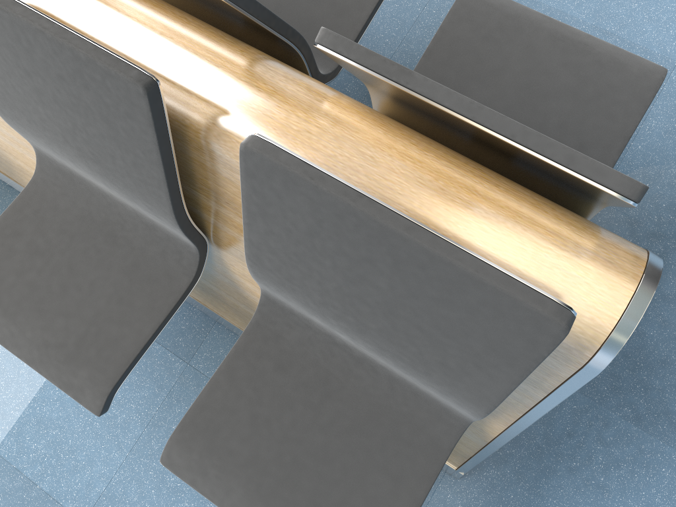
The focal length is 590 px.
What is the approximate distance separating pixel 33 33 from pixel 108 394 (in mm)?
711

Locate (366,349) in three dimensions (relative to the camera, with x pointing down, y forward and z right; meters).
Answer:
(0.18, 1.07, 0.05)

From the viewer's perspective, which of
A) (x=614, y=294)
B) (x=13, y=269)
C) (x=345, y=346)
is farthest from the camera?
(x=13, y=269)

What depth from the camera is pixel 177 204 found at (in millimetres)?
1070

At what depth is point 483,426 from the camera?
117 cm

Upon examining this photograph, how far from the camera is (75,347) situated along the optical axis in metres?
1.26

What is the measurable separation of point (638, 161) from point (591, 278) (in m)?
1.02

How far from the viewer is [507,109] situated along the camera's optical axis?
1.31 metres

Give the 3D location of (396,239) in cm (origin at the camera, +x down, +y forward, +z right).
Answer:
(-2, 75, 8)

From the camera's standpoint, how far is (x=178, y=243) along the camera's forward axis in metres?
1.28

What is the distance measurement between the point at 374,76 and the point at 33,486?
4.85ft

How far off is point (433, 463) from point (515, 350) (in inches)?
18.3

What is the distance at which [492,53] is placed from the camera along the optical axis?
4.36 feet

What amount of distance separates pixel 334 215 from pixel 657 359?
3.74 feet

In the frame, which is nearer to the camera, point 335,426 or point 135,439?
point 335,426

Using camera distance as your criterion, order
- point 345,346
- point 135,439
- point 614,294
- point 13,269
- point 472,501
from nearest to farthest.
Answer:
point 614,294 < point 345,346 < point 13,269 < point 472,501 < point 135,439

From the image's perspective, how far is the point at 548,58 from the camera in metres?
1.31

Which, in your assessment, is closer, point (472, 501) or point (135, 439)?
point (472, 501)

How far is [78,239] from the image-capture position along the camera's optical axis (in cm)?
135

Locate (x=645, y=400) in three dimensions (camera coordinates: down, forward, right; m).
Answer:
(0.37, 1.49, 0.78)

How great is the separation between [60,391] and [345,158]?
123cm

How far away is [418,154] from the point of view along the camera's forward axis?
34.8 inches

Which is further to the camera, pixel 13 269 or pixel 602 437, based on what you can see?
pixel 602 437
